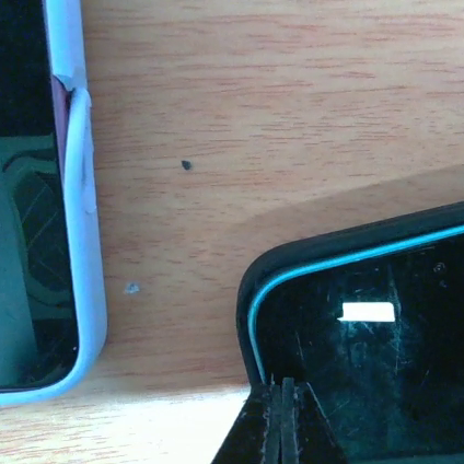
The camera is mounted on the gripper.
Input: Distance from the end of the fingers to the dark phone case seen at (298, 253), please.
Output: About 3.4 centimetres.
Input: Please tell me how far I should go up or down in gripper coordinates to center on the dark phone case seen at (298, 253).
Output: Up 3.2 centimetres.
